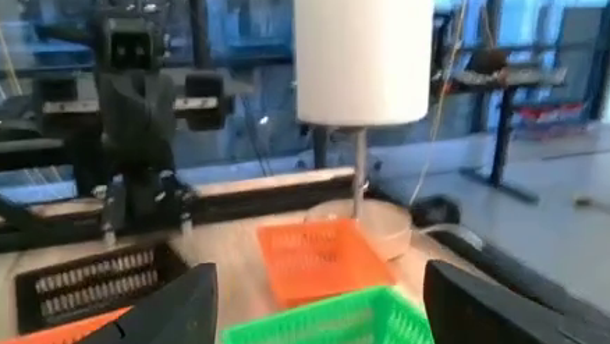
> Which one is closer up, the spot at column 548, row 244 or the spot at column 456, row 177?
spot at column 548, row 244
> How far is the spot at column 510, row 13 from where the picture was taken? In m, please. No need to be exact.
4.2
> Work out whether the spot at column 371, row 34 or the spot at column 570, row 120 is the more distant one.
spot at column 570, row 120
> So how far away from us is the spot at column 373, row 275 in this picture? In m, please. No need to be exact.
0.5
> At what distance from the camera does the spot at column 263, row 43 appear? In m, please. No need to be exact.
3.5
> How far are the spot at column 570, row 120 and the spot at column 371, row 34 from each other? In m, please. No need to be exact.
5.0
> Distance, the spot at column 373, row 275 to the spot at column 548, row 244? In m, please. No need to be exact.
2.4
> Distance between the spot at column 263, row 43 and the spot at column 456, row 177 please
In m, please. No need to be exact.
1.8
